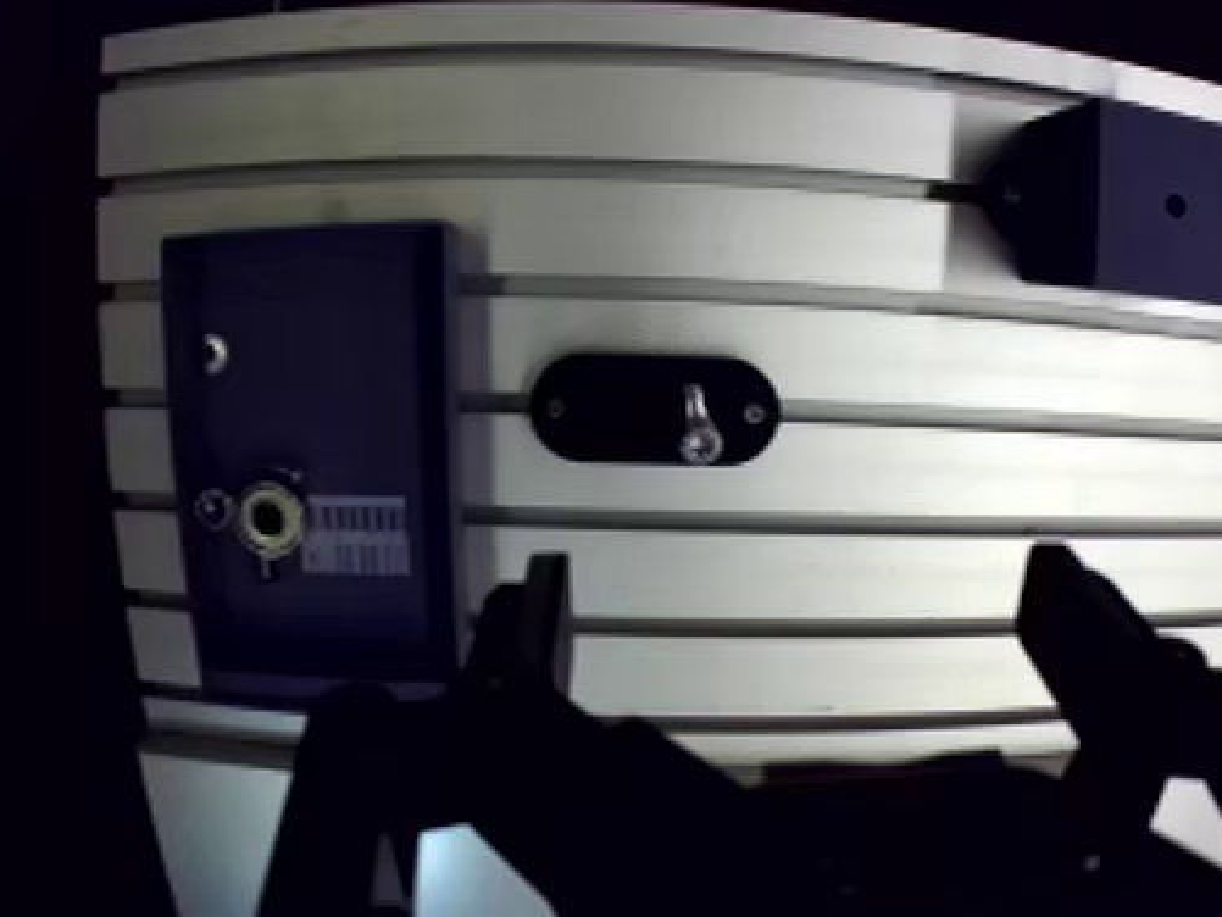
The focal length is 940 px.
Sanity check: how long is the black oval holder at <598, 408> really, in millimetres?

about 106 millimetres

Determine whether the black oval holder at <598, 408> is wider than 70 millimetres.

no

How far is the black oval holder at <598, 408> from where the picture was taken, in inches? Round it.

about 15 inches

